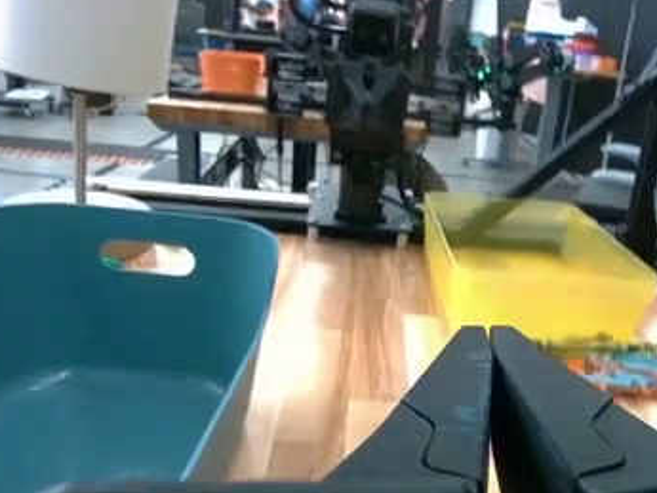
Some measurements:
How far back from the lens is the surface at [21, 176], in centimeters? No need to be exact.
402
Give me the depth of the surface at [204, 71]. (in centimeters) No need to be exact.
204
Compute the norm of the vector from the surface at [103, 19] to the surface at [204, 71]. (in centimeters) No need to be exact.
152
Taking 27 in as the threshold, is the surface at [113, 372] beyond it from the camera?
Nope
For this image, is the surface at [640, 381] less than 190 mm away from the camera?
Nope
